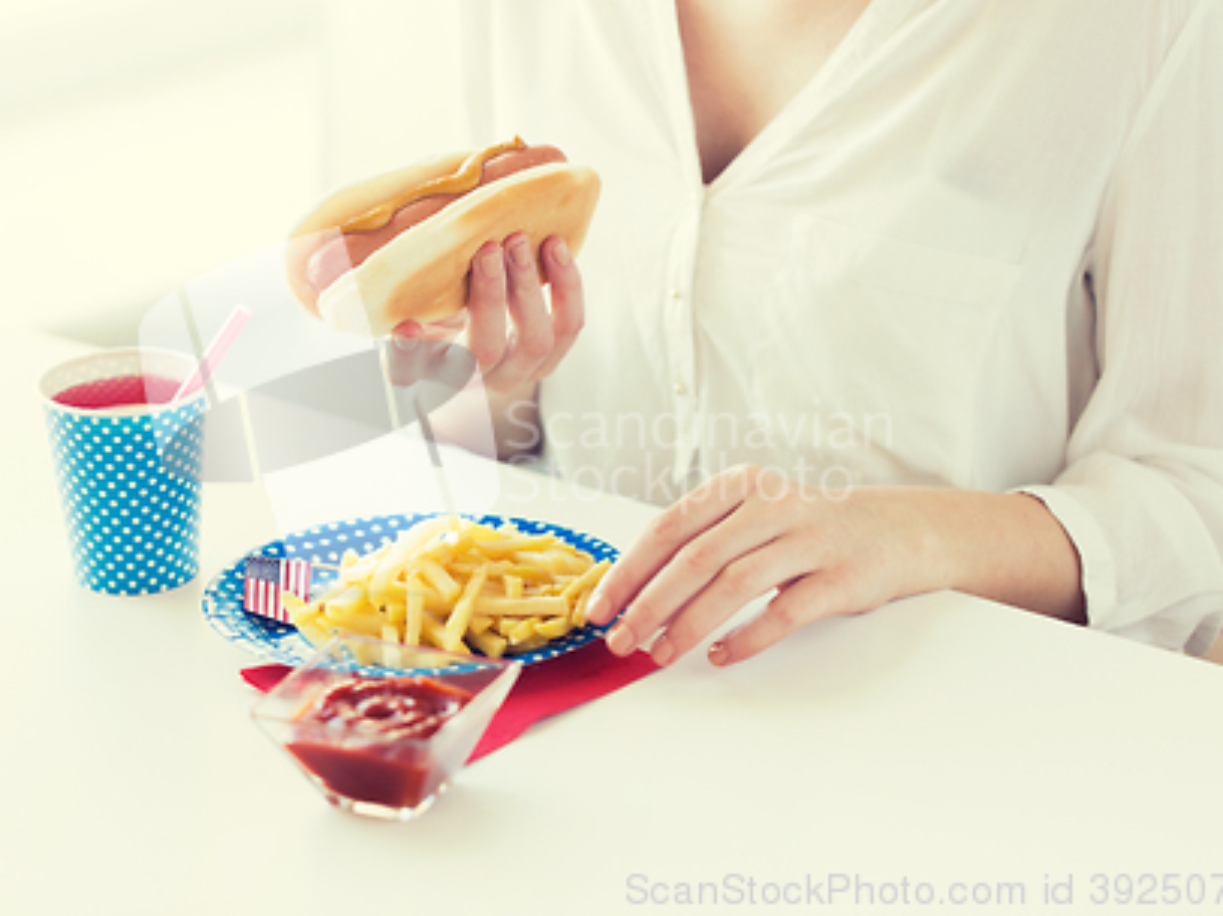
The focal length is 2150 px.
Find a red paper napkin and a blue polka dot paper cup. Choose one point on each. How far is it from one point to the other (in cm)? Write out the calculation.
Red paper napkin: pixel (534, 688), depth ≈ 82.4 cm
Blue polka dot paper cup: pixel (128, 468), depth ≈ 88.2 cm
Difference across the image ≈ 18.5 cm
Depth difference = 88.2 − 82.4 = 5.8 cm
Total distance = √(difference across the image² + depth difference²) = √(18.5² + 5.8²) = 19.4 cm
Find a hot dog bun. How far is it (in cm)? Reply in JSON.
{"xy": [435, 239], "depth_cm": 87.5}
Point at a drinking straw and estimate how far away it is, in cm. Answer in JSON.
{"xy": [215, 354], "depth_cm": 89.4}
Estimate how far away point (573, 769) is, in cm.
77.7
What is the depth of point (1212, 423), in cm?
103.2
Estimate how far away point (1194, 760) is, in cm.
78.5
